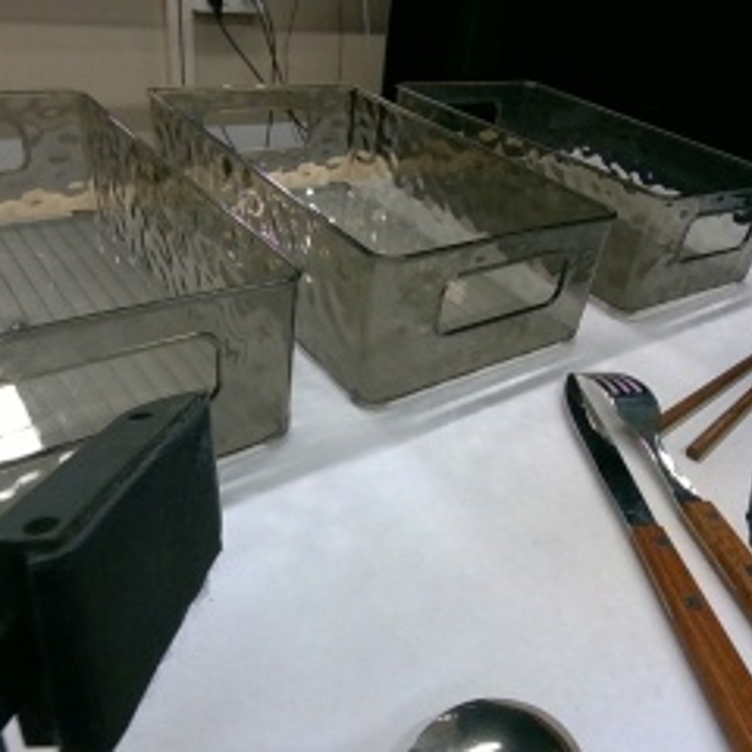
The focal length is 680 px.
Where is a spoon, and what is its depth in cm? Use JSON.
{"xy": [484, 725], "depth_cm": 19.5}
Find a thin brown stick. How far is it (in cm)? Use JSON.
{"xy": [734, 415], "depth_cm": 34.4}
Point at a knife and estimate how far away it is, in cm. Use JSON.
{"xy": [722, 678], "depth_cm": 21.1}
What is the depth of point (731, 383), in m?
0.376
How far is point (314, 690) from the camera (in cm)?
19.8
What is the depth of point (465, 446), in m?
0.300
